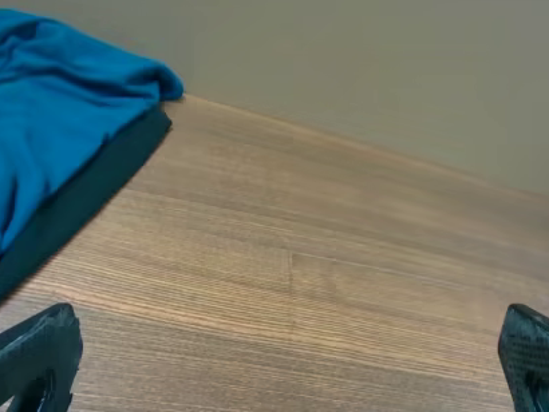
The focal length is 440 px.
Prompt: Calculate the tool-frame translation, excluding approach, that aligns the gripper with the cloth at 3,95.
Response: 269 millimeters left, 40 millimeters down.

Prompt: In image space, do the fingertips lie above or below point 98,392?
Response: Above.

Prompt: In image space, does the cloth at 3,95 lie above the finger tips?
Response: Yes.

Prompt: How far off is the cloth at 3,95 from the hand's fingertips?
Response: 418 millimeters.

